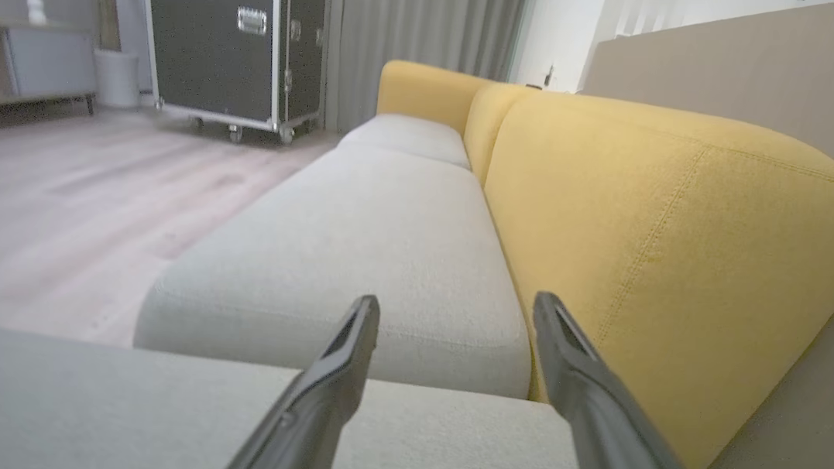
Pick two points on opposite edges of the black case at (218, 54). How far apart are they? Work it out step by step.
True span ≈ 107.0 cm
Edge pixels: (151, 54), (323, 54)
Span in pixels = 323 - 151 = 172 px
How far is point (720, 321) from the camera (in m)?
0.450
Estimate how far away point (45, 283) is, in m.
0.924
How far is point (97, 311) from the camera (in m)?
0.882
